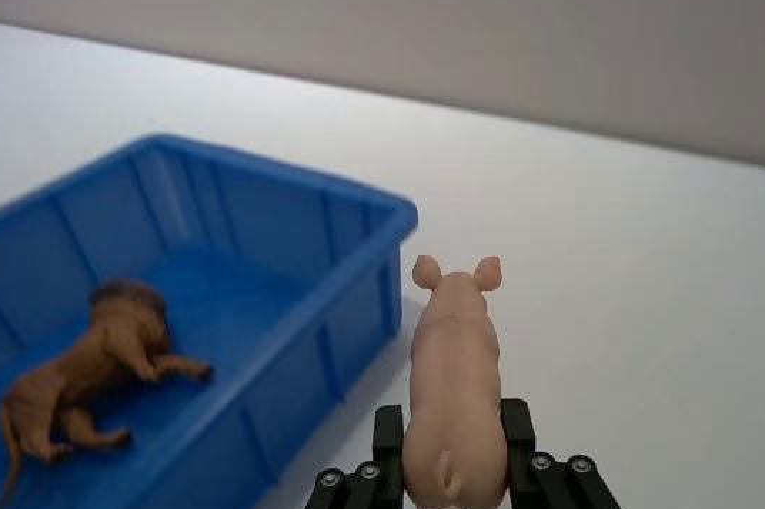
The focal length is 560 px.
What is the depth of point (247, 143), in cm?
47.2
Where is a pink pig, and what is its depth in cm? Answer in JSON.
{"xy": [453, 341], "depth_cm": 17.5}
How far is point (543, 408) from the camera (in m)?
0.262
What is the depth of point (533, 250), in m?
0.355
